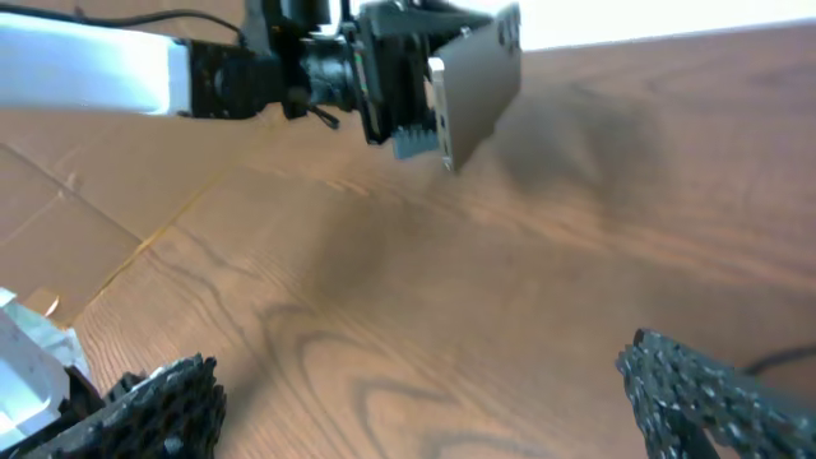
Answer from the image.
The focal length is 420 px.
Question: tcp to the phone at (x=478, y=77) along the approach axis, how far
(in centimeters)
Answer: Approx. 22 cm.

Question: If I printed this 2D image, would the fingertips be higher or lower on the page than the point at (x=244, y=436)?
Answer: The fingertips are higher in the 2D image.

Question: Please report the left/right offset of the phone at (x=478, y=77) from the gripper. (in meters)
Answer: That's 0.05 m right.

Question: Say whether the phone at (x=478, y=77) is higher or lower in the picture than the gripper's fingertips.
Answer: The phone at (x=478, y=77) is higher in the picture.

